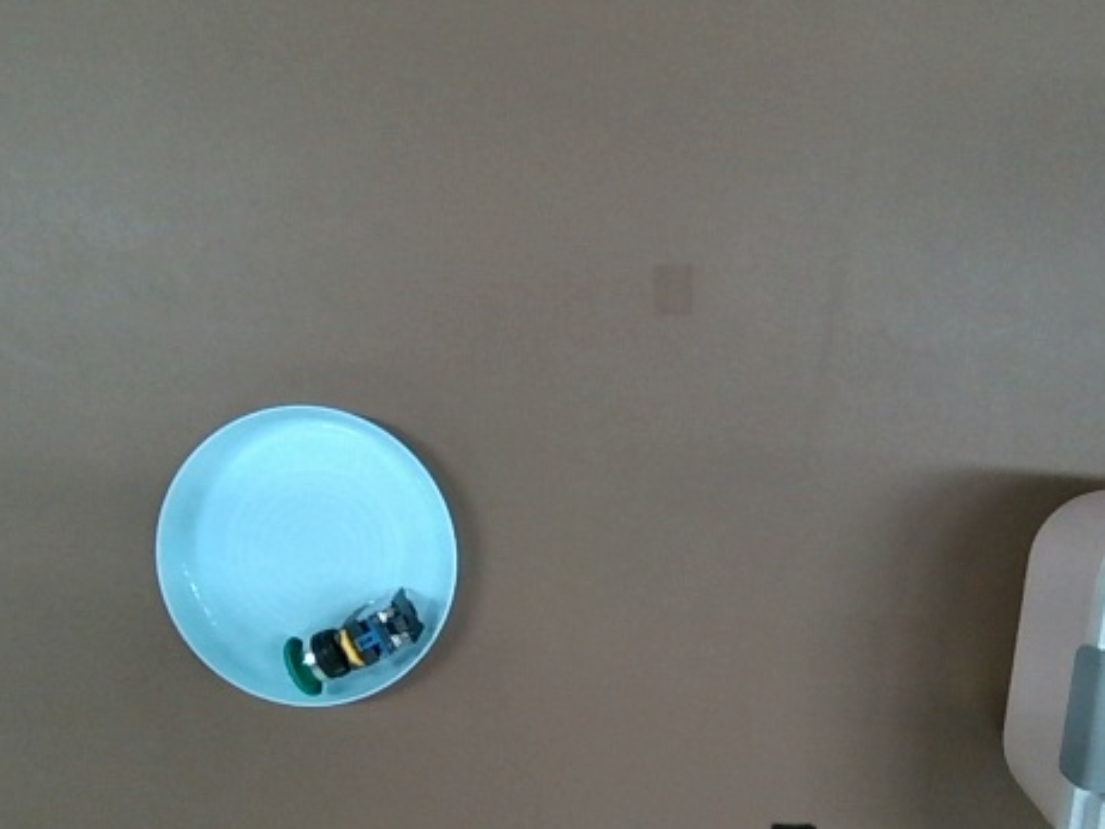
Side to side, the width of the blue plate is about 18 cm.
